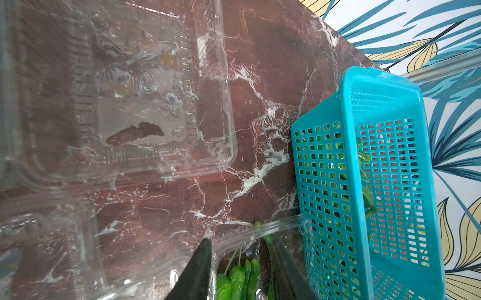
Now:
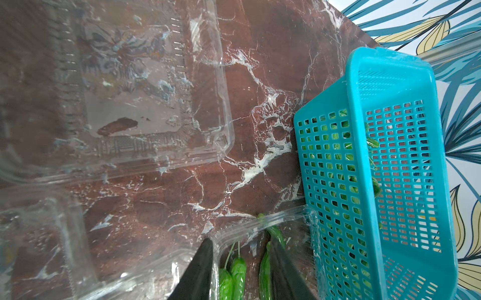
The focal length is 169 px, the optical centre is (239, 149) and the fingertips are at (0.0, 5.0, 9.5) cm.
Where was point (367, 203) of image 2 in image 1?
[357, 211]
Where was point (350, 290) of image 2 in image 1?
[340, 298]
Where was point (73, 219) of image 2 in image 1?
[81, 224]
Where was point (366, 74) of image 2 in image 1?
[359, 91]
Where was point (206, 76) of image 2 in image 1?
[211, 90]
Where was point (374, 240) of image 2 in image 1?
[363, 247]
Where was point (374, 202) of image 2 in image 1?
[363, 210]
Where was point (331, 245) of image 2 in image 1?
[323, 253]
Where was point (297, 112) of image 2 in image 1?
[295, 123]
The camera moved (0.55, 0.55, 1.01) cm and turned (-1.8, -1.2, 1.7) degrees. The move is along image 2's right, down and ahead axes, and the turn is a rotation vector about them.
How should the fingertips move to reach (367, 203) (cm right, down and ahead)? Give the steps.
Match in image 1: (357, 211)
Lens distortion: small
Without the rotation = (357, 211) rotated by (1.8, 1.2, -1.7) degrees = (363, 202)
Disparity in x = 363 − 367 = -4 px, too small to triangulate
Depth ≈ 15.5 cm
Right of the camera ≈ 11.8 cm
Down from the camera ≈ 4.7 cm
From the fingertips = (right, down, depth) − fingertips = (11.8, 4.7, 15.5) − (0.0, 5.0, 9.5) = (11.8, -0.3, 6.0) cm
Between the fingers? no
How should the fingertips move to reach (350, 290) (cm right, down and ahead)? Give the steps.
Match in image 1: (340, 298)
Lens distortion: small
Without the rotation = (340, 298) rotated by (1.8, 1.2, -1.7) degrees = (346, 288)
Disparity in x = 346 − 350 = -4 px, too small to triangulate
Depth ≈ 19.2 cm
Right of the camera ≈ 12.6 cm
Down from the camera ≈ 15.2 cm
From the fingertips = (right, down, depth) − fingertips = (12.6, 15.2, 19.2) − (0.0, 5.0, 9.5) = (12.6, 10.2, 9.7) cm
Between the fingers? no
